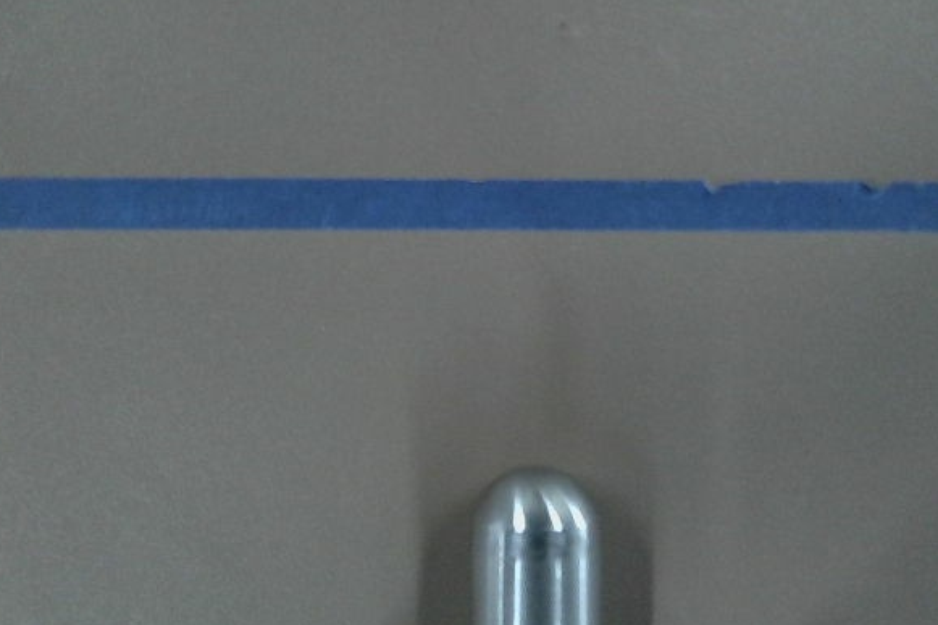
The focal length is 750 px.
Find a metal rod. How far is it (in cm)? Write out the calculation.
Pixel: (536, 535)
Edge pixels: (477, 601), (596, 601)
Span in the image = 596 − 477 = 119 px
Real span ≈ 2.2 cm
Depth = focal length × real span / span in the image = 750 × 2.2 / 119 = 13.9 cm
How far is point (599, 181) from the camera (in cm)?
14.5
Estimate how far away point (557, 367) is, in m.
0.149
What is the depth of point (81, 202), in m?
0.144
